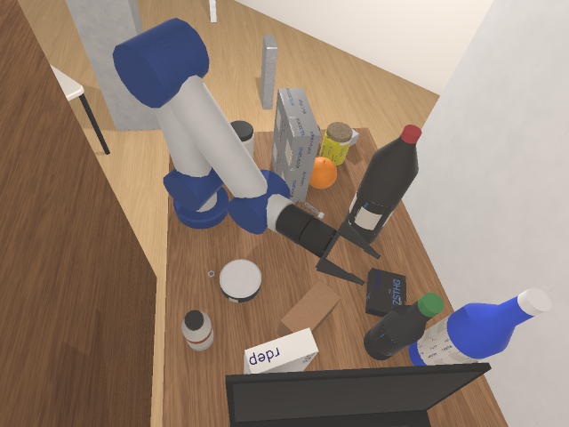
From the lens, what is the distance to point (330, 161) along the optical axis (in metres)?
0.831

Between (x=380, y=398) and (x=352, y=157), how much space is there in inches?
25.04

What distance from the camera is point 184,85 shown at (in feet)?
1.668

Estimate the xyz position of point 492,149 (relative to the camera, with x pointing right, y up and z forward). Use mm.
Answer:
(521, 159, 824)

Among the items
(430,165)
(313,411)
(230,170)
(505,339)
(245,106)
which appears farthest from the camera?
(245,106)

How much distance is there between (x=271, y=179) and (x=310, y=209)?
0.553ft

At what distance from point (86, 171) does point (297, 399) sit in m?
0.781

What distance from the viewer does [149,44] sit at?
1.505ft

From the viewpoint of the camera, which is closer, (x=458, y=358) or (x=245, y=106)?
(x=458, y=358)

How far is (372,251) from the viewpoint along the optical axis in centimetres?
60.3

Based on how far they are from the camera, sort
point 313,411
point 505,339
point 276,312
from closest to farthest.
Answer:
point 505,339, point 313,411, point 276,312

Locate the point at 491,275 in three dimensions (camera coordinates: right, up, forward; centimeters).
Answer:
(54.1, -16.2, 86.4)

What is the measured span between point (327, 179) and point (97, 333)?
715 mm

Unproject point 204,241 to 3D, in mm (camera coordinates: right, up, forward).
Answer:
(-179, -63, 744)

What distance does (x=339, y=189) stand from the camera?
877 millimetres

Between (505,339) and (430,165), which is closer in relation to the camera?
(505,339)

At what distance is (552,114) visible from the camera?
67.2 centimetres

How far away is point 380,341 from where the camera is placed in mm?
576

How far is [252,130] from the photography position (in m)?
0.776

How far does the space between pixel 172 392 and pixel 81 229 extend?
47.9cm

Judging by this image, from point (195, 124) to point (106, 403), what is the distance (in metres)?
0.801

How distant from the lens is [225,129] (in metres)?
0.575
